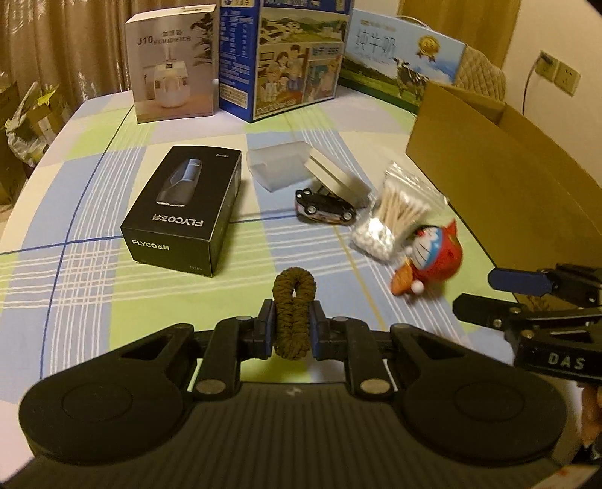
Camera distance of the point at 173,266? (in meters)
0.220m.

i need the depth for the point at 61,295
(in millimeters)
185mm.

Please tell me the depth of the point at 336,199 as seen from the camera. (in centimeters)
28.1cm.

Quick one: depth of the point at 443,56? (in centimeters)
41.2cm.

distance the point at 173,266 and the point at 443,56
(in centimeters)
58.8cm.

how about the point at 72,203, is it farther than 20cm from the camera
Yes.

